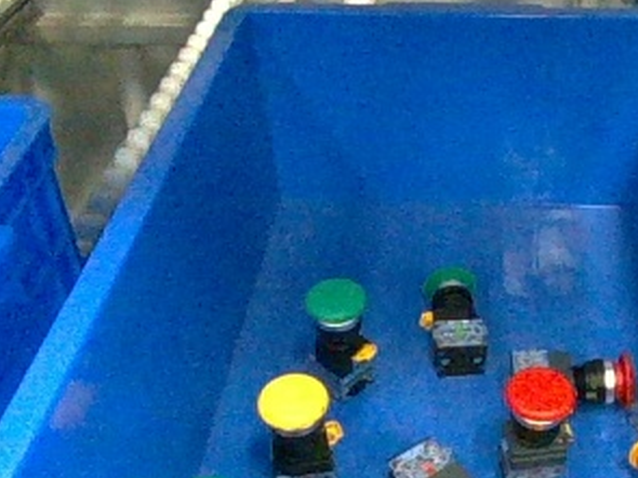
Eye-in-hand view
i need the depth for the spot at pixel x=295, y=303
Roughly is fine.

66 centimeters

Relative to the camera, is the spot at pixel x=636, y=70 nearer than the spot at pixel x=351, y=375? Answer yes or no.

no

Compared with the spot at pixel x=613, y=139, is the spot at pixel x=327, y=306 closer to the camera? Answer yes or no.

yes

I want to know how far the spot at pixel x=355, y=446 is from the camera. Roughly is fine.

53 centimeters

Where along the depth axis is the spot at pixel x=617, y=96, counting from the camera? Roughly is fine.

68 centimeters

